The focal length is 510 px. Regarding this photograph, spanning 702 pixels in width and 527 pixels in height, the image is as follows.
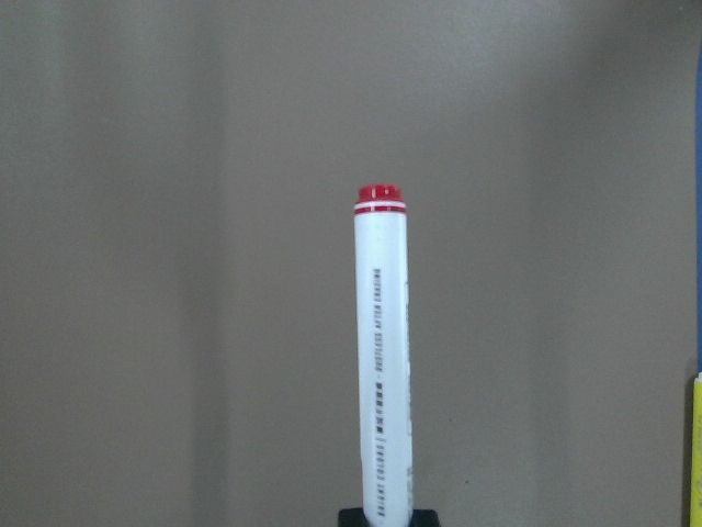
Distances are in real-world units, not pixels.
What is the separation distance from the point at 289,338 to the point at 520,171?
15.8 centimetres

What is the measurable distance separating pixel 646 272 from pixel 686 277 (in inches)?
1.03

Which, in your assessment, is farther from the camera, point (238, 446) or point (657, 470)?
point (657, 470)

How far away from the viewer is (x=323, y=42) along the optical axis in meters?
0.272

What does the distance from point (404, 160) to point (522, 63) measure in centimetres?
9.0

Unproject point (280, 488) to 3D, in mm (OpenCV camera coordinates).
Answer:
(-37, 116, 266)

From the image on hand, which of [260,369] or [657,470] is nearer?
[260,369]

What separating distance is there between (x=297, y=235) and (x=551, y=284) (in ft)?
0.477

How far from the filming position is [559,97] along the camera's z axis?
291mm

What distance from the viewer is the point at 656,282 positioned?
298 mm

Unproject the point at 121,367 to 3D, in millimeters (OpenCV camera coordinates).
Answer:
(-115, 51, 255)

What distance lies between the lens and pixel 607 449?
292mm

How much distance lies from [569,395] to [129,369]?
0.239 meters

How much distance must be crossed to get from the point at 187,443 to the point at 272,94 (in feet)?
0.607

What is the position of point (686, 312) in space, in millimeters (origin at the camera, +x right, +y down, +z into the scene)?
(198, 28, 301)

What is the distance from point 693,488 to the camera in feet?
0.965

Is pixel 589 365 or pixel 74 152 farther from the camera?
pixel 589 365

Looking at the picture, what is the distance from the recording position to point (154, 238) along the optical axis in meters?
0.258

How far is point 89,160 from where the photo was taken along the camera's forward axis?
254 millimetres

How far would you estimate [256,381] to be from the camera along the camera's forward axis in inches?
10.42

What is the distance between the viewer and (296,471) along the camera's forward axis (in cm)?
26.7
